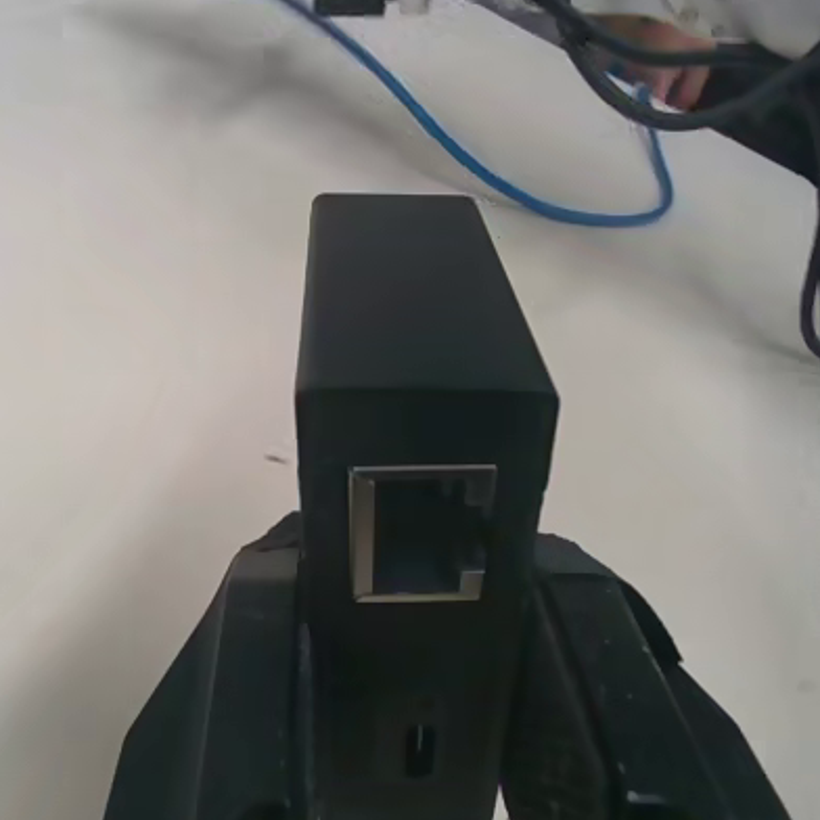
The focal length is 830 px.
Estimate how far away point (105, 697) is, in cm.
15.6
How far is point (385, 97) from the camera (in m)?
0.387
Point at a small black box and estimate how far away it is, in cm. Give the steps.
Position in the image: (425, 390)
Edge pixels: (304, 513), (538, 513)
Size in pixels = 538 - 304 = 234 px
True size: about 2.0 cm
Depth = focal length * true size / size in pixels = 830 * 2.0 / 234 = 7.1 cm
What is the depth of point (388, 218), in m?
0.099
